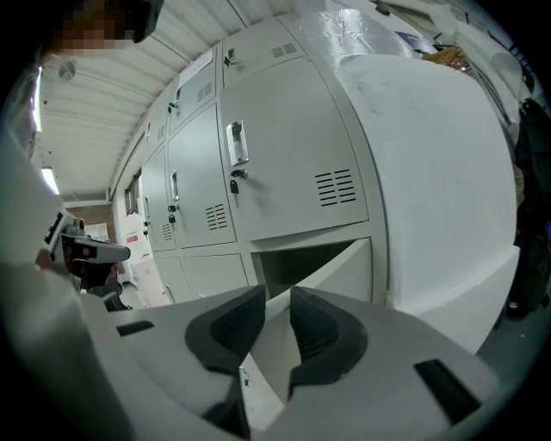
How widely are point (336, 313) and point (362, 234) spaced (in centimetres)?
20.5

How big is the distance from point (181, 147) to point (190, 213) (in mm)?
235

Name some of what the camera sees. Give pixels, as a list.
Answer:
- door [340, 267]

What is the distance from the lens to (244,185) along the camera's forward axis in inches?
10.30

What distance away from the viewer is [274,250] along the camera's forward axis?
0.28m

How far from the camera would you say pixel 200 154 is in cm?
32.3

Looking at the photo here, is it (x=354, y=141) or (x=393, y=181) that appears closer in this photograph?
(x=393, y=181)

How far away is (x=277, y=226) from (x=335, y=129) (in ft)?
0.73

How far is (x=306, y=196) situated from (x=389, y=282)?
251 mm

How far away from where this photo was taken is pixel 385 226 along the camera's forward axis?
0.20 m

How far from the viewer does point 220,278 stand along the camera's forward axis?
0.35m

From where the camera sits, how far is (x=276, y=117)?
0.23m

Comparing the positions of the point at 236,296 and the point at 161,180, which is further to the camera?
the point at 161,180

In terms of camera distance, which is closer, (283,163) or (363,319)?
(363,319)

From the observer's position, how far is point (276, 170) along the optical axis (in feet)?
0.80

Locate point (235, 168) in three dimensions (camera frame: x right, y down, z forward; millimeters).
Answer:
(-91, -115, 263)

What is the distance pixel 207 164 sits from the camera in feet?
1.04

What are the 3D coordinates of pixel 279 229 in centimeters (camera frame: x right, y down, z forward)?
(0.4, 1.6, 25.5)
